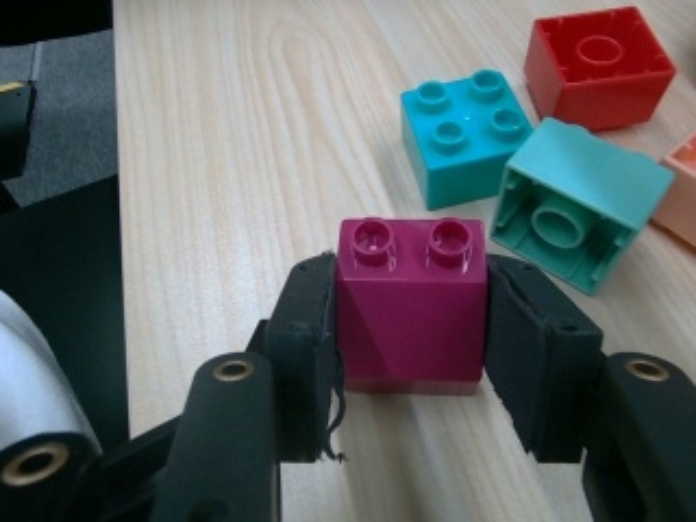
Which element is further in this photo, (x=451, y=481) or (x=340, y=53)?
(x=340, y=53)

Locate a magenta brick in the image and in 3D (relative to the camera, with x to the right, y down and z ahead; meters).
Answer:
(409, 303), at (0.012, 0.008, 0.090)

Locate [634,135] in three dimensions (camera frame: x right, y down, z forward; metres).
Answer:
(0.090, -0.039, 0.143)

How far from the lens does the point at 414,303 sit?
0.090 m

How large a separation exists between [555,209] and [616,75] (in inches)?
2.43

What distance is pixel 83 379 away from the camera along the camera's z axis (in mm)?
195

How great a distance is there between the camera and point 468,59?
0.171 metres

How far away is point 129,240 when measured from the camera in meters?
0.147

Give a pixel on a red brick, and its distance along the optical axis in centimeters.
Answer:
(599, 68), 13.3 centimeters

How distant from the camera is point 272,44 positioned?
0.620ft

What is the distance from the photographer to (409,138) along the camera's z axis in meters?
0.141

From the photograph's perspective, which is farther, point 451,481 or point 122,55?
point 122,55

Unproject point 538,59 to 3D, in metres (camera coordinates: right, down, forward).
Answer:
(0.059, -0.063, 0.144)

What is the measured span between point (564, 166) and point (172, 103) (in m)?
0.141

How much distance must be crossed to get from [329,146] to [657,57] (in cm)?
10.0

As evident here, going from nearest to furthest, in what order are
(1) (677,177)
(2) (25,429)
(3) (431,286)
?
(3) (431,286)
(1) (677,177)
(2) (25,429)

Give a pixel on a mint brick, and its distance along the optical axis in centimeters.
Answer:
[577,201], 9.9 centimeters

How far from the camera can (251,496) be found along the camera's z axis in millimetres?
48

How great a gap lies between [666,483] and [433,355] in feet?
0.156

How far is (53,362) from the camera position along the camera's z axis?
0.605ft

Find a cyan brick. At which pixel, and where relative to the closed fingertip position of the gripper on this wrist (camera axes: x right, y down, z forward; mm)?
[464, 135], offset (17, -39, 11)
